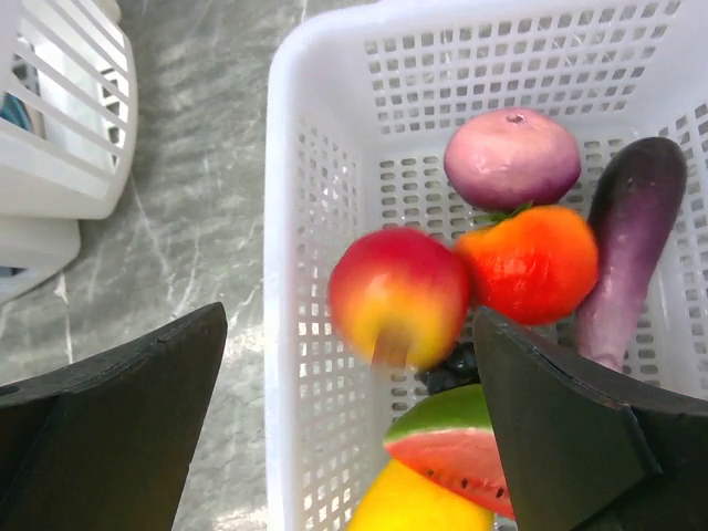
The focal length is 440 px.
Versus the blurred apple, is the white tray at x=281, y=222 further right or further left in the image?
Answer: left
Does the blurred apple span less than 0.1 m in width? Return a boolean.
Answer: true
